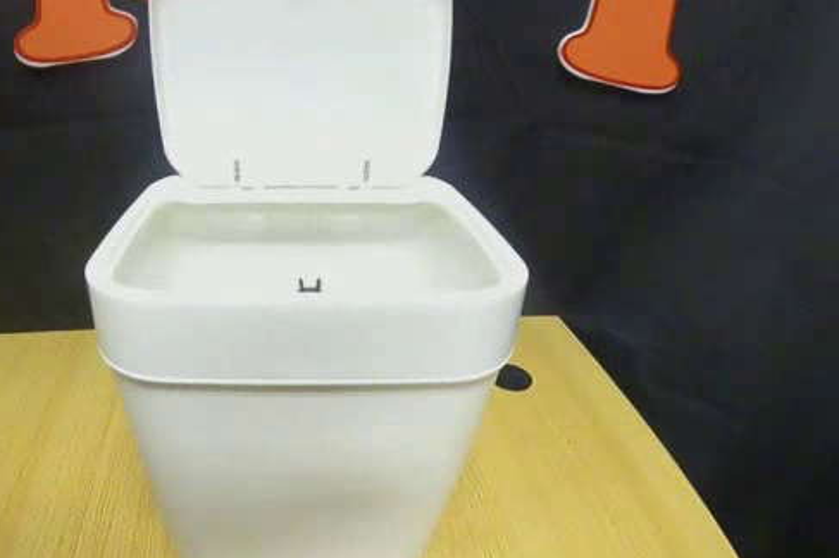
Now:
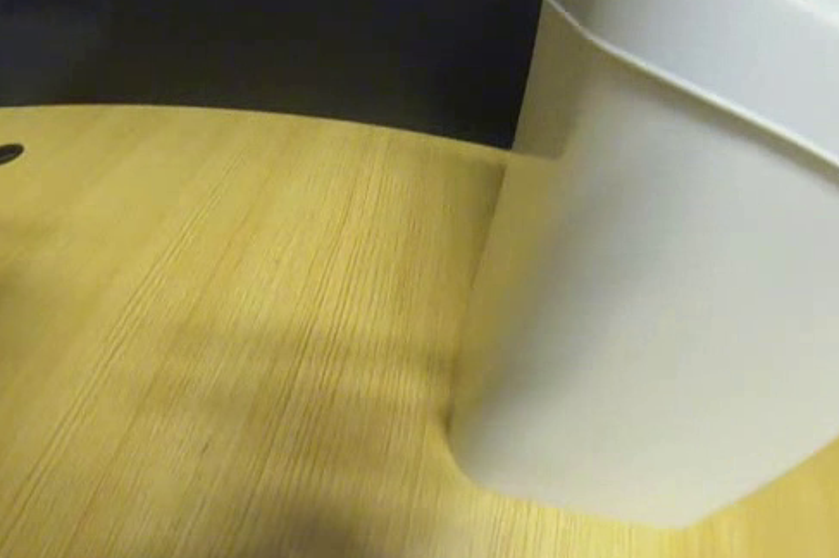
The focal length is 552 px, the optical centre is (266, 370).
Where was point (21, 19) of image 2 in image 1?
out of view
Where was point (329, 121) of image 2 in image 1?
hidden
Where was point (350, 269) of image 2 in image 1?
[112, 459]
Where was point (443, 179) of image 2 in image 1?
hidden
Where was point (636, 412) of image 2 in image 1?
[257, 533]
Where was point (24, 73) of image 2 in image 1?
out of view
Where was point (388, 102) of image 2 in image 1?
hidden
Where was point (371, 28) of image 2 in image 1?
hidden
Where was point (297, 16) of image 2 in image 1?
[47, 256]
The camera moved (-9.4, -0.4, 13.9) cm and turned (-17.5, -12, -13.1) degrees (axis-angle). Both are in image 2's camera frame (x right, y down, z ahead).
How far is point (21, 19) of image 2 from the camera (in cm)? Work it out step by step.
Match in image 1: out of view, so can't triangulate
Estimated depth ≈ 41.3 cm
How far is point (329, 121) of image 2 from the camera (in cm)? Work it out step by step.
Match in image 1: hidden, so can't triangulate
Estimated depth ≈ 49.7 cm
